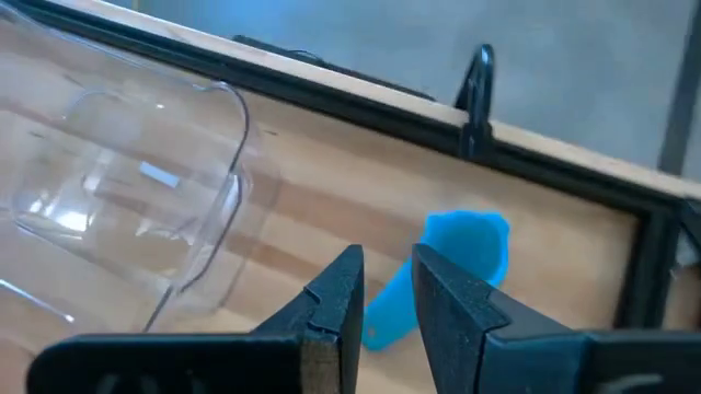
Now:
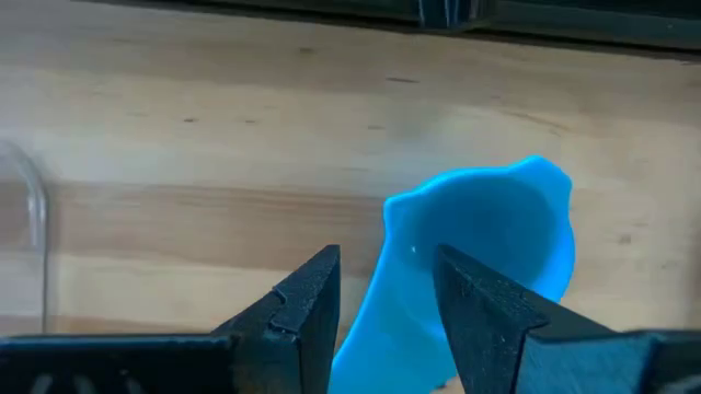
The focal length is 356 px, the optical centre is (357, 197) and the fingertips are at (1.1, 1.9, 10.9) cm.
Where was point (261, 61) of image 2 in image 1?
[389, 155]
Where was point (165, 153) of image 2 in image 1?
[335, 180]
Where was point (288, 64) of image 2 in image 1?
[401, 159]
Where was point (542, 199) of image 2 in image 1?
[497, 234]
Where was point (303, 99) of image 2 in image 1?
[403, 174]
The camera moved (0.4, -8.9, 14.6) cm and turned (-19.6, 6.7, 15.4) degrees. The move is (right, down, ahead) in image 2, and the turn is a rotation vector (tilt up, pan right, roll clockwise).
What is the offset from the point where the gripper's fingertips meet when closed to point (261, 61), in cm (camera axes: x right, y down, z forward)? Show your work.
In image 1: (389, 155)
Lens distortion: small
With the camera's turn undone = (389, 155) rotated by (19.6, -6.7, -15.4) degrees = (317, 20)
Parallax in x = 317 - 261 = 56 px
Pixels from centre = 317 - 357 = -40 px
Depth = (focal length * move right - pixels from centre * move ahead) / parallax = (356 * 0.4 - (-40) * 14.6) / 56 = (142.4 - (-584)) / 56 = 726.4 / 56 = 13.0 cm
Right of the camera = (x - centre x) * depth / focal length = (261 - 357) * 13.0 / 356 = -3.5 cm
Down from the camera = (y - centre y) * depth / focal length = (61 - 197) * 13.0 / 356 = -5.0 cm
From the fingertips = (right, down, depth) - fingertips = (-3.5, -5.0, 13.0) - (1.1, 1.9, 10.9) = (-4.6, -6.9, 2.1) cm
Between the fingers? no
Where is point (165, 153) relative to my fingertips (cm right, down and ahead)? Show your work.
In image 1: (335, 180)
Lens distortion: small
With the camera's turn undone = (335, 180) rotated by (19.6, -6.7, -15.4) degrees = (268, 64)
Parallax in x = 268 - 165 = 103 px
Pixels from centre = 268 - 357 = -89 px
Depth = (focal length * move right - pixels from centre * move ahead) / parallax = (356 * 0.4 - (-89) * 14.6) / 103 = (142.4 - (-1299.4)) / 103 = 1441.8 / 103 = 14.0 cm
Right of the camera = (x - centre x) * depth / focal length = (165 - 357) * 14.0 / 356 = -7.6 cm
Down from the camera = (y - centre y) * depth / focal length = (153 - 197) * 14.0 / 356 = -1.7 cm
From the fingertips = (right, down, depth) - fingertips = (-7.6, -1.7, 14.0) - (1.1, 1.9, 10.9) = (-8.7, -3.6, 3.1) cm
Between the fingers? no
